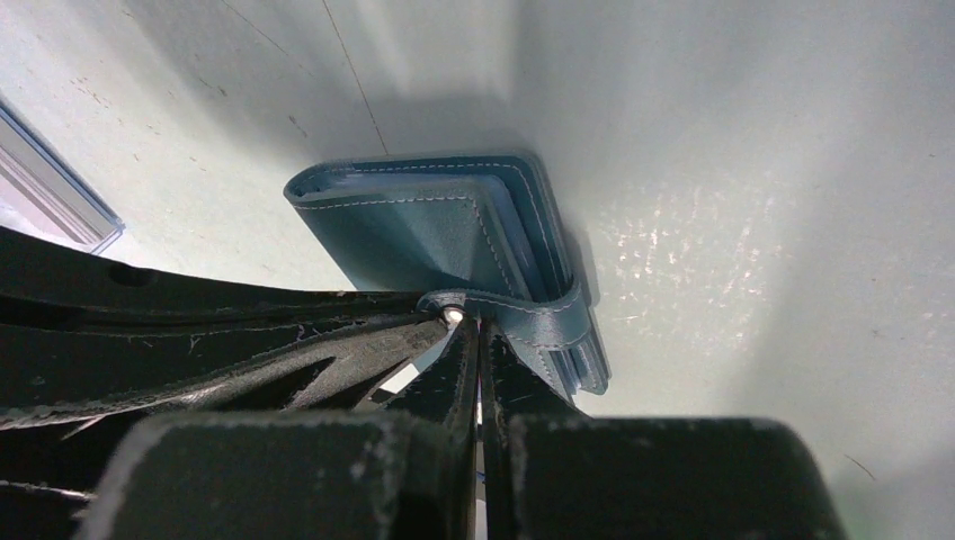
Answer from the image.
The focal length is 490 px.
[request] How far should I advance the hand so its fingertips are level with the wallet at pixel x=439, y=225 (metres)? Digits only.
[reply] 0.009
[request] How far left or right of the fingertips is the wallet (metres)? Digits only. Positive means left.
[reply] +0.011
